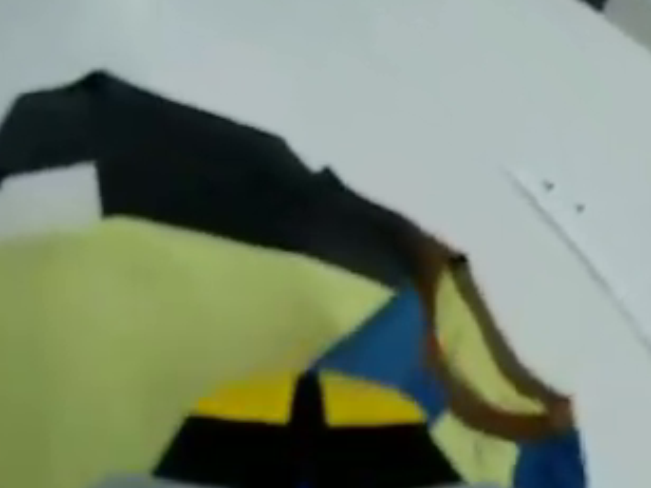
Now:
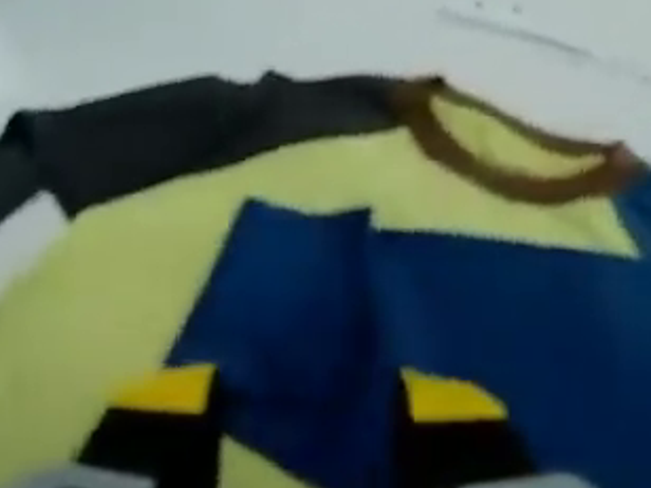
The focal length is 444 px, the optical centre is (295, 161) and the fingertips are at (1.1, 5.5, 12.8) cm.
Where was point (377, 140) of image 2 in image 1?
[375, 291]
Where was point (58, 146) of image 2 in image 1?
[119, 129]
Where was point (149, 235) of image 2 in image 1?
[154, 269]
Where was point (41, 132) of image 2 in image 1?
[113, 99]
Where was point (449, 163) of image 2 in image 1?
[421, 346]
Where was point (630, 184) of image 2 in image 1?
[547, 443]
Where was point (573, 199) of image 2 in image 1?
[492, 432]
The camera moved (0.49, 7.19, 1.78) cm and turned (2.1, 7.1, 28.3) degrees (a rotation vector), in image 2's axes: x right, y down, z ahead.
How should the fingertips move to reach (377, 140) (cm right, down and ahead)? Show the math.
Same point in image 1: (375, 291)
Lens distortion: small
Without the rotation = (375, 291) rotated by (-2.1, -7.1, -28.3) degrees = (377, 265)
Shift in y = 265 − 140 = 125 px
Pixels from centre = 265 − 161 = 104 px
Depth = (focal length × move down − pixels from centre × move ahead) ÷ shift = (444 × 7.19 − 104 × 1.78) ÷ 125 = (3192.36 − 185.12) ÷ 125 = 3007.24 ÷ 125 = 24.1 cm
Right of the camera = (x − centre x) × depth ÷ focal length = (377 − 295) × 24.1 ÷ 444 = 4.5 cm
Down from the camera = (y − centre y) × depth ÷ focal length = (140 − 161) × 24.1 ÷ 444 = -1.1 cm
Offset = (right, down, depth) − fingertips = (4.5, -1.1, 24.1) − (1.1, 5.5, 12.8) = (3.4, -6.6, 11.3) cm
Would closing now pinch that exact spot? no
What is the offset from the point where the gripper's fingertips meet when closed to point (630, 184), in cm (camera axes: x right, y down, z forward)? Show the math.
Same point in image 1: (547, 443)
Lens distortion: too large to triangulate
Depth by eye ≈ 17.9 cm
Right of the camera ≈ 17.1 cm
Down from the camera ≈ 1.2 cm
Offset = (right, down, depth) − fingertips = (17.1, 1.2, 17.9) − (1.1, 5.5, 12.8) = (16.0, -4.3, 5.1) cm
Would closing now pinch that exact spot? no
